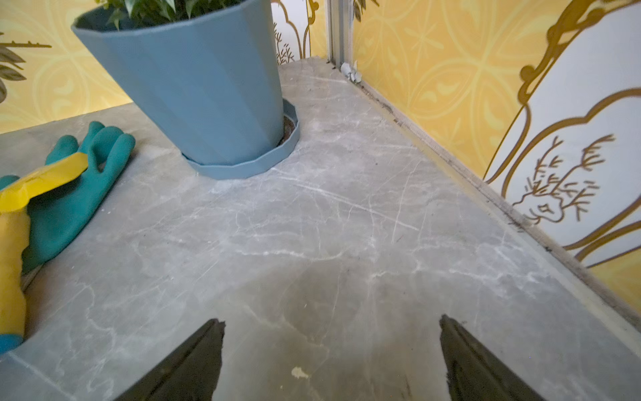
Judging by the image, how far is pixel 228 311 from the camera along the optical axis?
0.525 ft

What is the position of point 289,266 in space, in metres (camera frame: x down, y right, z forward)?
(0.048, -0.026, 0.179)

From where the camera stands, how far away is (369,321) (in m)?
0.15

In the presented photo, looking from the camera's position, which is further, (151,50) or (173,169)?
(173,169)

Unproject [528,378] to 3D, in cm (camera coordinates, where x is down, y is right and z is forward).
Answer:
(9.5, 11.9, 12.9)

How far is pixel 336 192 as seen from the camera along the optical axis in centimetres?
22.2

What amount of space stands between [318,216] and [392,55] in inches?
11.53

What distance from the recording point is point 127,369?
5.59 inches

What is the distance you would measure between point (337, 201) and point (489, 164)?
0.628 feet

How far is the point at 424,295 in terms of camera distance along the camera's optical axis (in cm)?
16.0

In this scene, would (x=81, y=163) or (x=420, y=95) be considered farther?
(x=420, y=95)

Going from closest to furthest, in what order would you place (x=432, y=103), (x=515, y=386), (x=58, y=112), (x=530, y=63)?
(x=515, y=386) < (x=530, y=63) < (x=432, y=103) < (x=58, y=112)

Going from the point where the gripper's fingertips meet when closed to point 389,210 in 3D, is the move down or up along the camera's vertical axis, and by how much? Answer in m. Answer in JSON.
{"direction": "up", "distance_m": 0.043}

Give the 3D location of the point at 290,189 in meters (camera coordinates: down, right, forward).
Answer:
(-0.011, -0.033, 0.229)

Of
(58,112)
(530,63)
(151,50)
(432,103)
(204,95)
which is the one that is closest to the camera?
(151,50)

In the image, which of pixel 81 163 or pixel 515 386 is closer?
pixel 515 386

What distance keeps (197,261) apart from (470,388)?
189 millimetres

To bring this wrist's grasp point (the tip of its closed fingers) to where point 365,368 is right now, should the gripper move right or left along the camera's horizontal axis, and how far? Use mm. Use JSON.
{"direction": "right", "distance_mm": 25}

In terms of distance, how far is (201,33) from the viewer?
0.469 ft

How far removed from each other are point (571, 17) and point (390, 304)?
25.0 cm

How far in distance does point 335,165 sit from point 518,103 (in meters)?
0.19

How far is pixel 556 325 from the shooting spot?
0.14 meters

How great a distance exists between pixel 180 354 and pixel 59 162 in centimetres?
26.4

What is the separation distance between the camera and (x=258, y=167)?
0.23 metres

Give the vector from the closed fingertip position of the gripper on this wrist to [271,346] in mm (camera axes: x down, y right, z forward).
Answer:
(37, -34, 51)

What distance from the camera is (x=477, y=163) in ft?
0.91

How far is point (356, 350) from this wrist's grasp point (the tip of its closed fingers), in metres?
0.06
